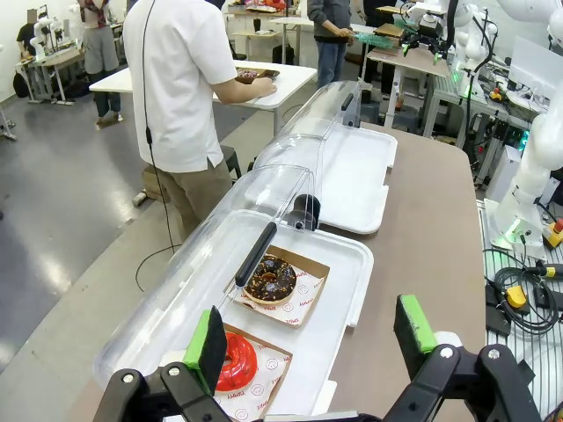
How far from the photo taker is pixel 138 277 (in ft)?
4.826

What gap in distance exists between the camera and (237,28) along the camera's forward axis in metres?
3.479

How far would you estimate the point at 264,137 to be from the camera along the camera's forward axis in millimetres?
2545

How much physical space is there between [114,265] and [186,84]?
113.2 centimetres

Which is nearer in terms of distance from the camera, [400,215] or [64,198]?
[400,215]

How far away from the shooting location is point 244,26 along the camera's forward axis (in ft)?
11.329

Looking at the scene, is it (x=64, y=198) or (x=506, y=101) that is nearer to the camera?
(x=506, y=101)

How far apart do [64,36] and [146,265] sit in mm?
4095

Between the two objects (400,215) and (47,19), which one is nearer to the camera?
(400,215)

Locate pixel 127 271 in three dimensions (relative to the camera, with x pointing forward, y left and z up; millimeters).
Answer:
(1499, 795, -286)

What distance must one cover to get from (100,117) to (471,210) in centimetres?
319.5

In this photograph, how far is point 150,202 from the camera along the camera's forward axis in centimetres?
192.9

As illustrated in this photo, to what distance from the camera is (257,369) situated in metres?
0.418

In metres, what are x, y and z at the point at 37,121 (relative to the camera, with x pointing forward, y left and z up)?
(3.022, 3.039, 1.171)

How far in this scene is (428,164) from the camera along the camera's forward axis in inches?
34.16

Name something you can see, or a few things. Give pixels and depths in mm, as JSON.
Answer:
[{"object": "red donut", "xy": [235, 361], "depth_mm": 411}, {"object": "chocolate donut", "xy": [272, 277], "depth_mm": 528}]

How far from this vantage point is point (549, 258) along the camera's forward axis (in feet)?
2.537
